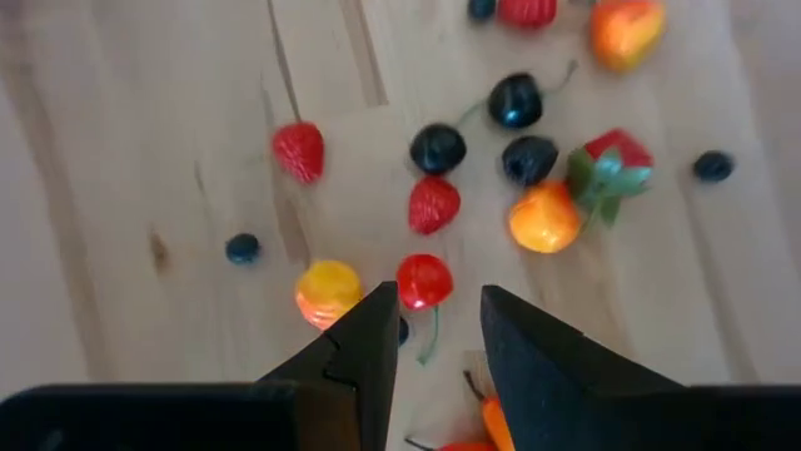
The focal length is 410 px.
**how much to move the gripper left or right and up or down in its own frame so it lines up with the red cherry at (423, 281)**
It's 0.2 centimeters left and 2.9 centimeters down in the gripper's frame.

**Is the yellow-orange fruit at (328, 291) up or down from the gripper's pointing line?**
The gripper should go down.

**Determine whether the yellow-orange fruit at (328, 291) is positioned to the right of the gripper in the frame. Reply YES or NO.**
NO

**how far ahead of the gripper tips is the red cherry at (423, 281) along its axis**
Something like 6.7 centimeters.

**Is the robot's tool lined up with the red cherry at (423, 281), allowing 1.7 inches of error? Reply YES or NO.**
YES

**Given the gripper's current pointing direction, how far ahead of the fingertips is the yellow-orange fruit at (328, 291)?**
5.7 centimeters.

